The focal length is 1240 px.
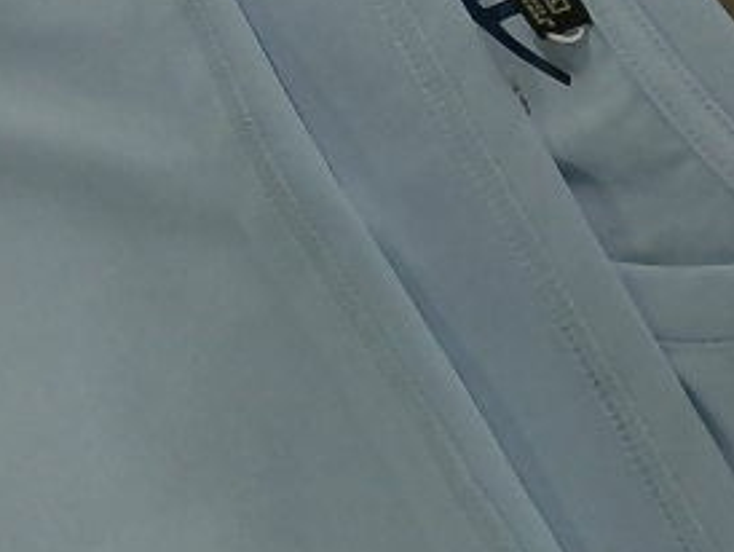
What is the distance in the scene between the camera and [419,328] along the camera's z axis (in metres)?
0.305

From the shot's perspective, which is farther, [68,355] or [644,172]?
[68,355]

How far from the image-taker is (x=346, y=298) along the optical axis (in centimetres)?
31.5

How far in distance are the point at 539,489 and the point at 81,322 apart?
140 millimetres

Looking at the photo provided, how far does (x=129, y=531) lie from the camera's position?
347 millimetres

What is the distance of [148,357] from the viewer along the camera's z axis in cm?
34.4

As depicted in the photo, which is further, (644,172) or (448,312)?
(448,312)

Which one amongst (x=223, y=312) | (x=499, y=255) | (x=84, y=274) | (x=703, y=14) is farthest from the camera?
(x=84, y=274)

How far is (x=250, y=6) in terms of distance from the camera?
32.9 centimetres

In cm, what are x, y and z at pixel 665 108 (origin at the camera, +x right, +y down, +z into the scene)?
(6.8, -3.8, 27.4)

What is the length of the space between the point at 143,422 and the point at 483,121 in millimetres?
126

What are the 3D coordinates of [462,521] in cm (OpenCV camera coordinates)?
(2.3, 5.9, 30.0)

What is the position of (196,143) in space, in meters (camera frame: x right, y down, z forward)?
(-0.045, -0.036, 0.336)

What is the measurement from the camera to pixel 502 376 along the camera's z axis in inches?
11.60

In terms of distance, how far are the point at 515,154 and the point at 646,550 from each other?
9.6cm

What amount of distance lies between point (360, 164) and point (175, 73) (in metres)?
0.063

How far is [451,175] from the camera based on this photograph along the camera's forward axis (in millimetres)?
301

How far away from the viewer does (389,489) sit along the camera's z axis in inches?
12.16

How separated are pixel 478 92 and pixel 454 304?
0.170 ft

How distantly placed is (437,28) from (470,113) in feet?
0.076

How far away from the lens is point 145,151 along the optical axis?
1.130 feet

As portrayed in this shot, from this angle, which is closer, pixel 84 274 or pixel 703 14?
pixel 703 14

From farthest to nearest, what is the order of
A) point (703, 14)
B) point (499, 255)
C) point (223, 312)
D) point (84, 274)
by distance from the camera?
point (84, 274), point (223, 312), point (499, 255), point (703, 14)
